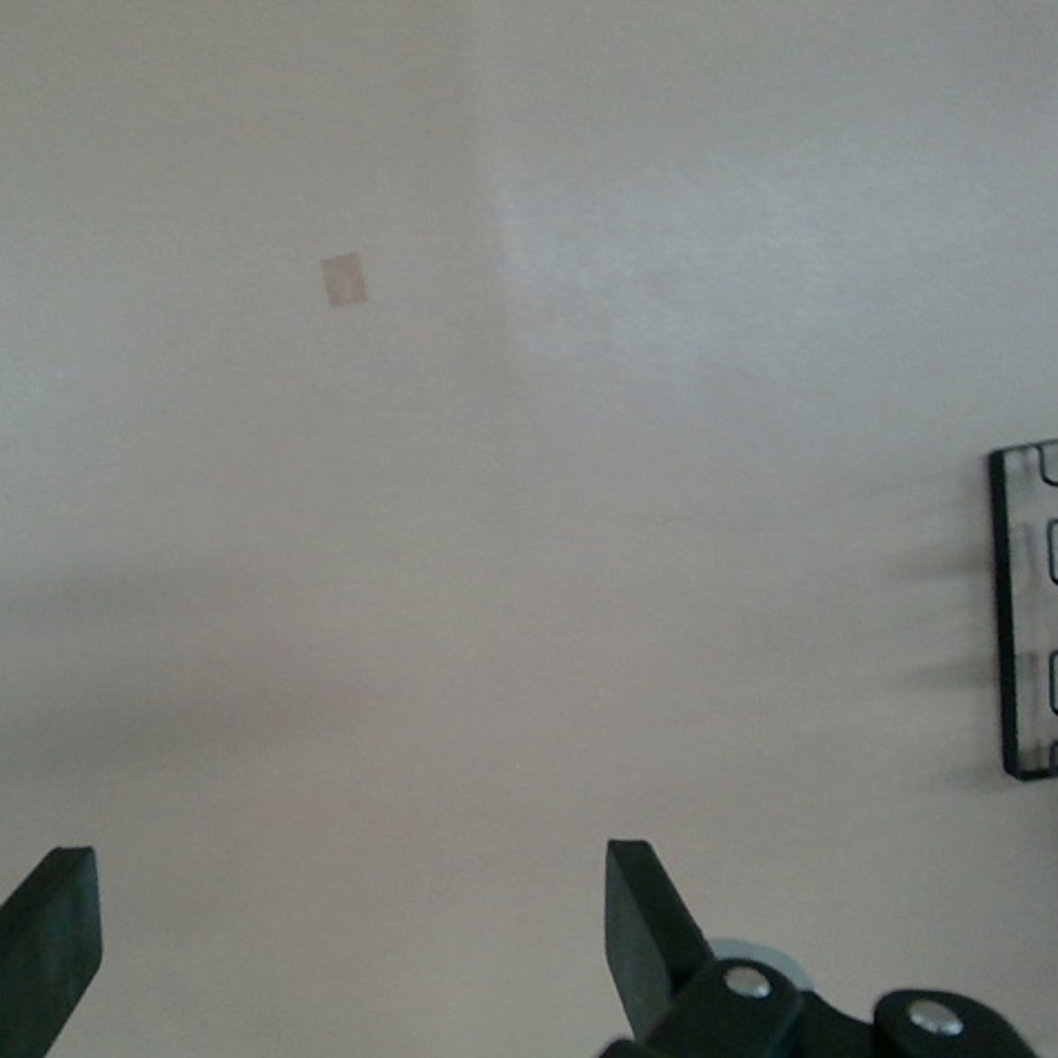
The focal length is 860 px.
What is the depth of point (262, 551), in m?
0.553
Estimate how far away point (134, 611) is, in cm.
55.6
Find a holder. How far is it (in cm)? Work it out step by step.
Position in the image: (1025, 615)
Opposite edges: (1050, 440), (1050, 777)
Size in pixels = 777 - 440 = 337 px
Actual size ≈ 23.0 cm
Distance = focal length · actual size / size in pixels = 860 · 23.0 / 337 = 58.7 cm
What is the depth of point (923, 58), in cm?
51.9
